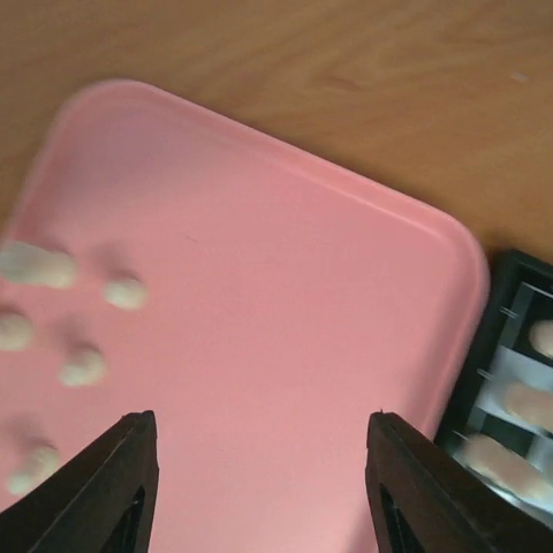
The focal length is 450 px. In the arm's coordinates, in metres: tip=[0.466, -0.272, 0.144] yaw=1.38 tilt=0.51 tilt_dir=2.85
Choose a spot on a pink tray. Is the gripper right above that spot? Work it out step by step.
Pink tray: at (317, 296)
Spot straight below the gripper: (249, 367)
Error right in the image ≈ 0.034 m
Error up in the image ≈ 0.035 m
Image right, in the arm's axes = (cos(yaw), sin(yaw)) = (cos(1.38), sin(1.38)) = (0.190, 0.982)
Image up, in the arm's axes = (-sin(yaw), cos(yaw)) = (-0.982, 0.190)
Move = error right × image right + error up × image up = 0.034 × (0.190, 0.982) + 0.035 × (-0.982, 0.190) = (-0.028, 0.040) m
New position = tip + move = (0.466, -0.272) + (-0.028, 0.040) = (0.438, -0.232) m
Distance to move = √((-0.028)² + 0.040²) = 0.049 m
Lined up (within 0.02 m)? 0.049 ≥ 0.02, so no
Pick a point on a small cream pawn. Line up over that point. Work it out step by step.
Small cream pawn: at (84, 369)
Spot straight below the gripper: (249, 367)
Error right in the image ≈ -0.080 m
Error up in the image ≈ 0.000 m
Image right, in the arm's axes = (cos(yaw), sin(yaw)) = (cos(1.38), sin(1.38)) = (0.190, 0.982)
Image up, in the arm's axes = (-sin(yaw), cos(yaw)) = (-0.982, 0.190)
Move = error right × image right + error up × image up = -0.080 × (0.190, 0.982) + 0.000 × (-0.982, 0.190) = (-0.015, -0.079) m
New position = tip + move = (0.466, -0.272) + (-0.015, -0.079) = (0.451, -0.351) m
Distance to move = √((-0.015)² + (-0.079)²) = 0.080 m
Lined up to begin with (within 0.02 m)? 0.080 ≥ 0.02, so no
